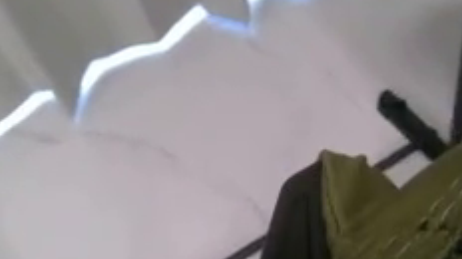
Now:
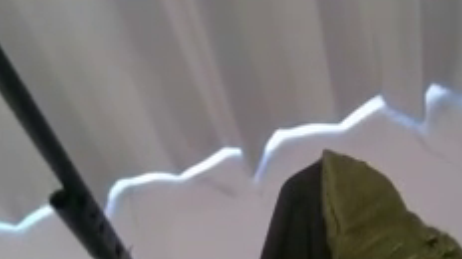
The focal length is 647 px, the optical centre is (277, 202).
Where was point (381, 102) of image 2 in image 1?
[203, 11]
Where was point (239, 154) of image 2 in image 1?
[53, 96]
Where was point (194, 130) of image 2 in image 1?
out of view
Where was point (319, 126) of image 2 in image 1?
[138, 48]
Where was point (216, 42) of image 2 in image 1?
out of view
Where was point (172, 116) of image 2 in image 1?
out of view
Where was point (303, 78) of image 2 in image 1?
out of view
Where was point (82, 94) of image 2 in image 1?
out of view
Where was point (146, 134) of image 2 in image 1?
out of view
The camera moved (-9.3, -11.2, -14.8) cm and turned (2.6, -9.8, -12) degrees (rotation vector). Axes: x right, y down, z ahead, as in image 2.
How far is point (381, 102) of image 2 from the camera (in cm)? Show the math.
Match in image 1: (203, 11)
Lens distortion: small
With the camera's turn undone = (203, 11) rotated by (-2.6, 9.8, 12) degrees = (351, 43)
Parallax in y = 43 - 102 = -59 px
Pixels from centre = 43 - 202 = -159 px
Depth = (focal length * move down - pixels from centre * move ahead) / parallax = (647 * (-11.2) - (-159) * (-14.8)) / (-59) = (-7246.4 - 2353.2) / (-59) = -9599.6 / (-59) = 162.7 cm
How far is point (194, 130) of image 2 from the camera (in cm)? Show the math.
Match in image 1: out of view, so can't triangulate
Estimated depth: about 151.5 cm
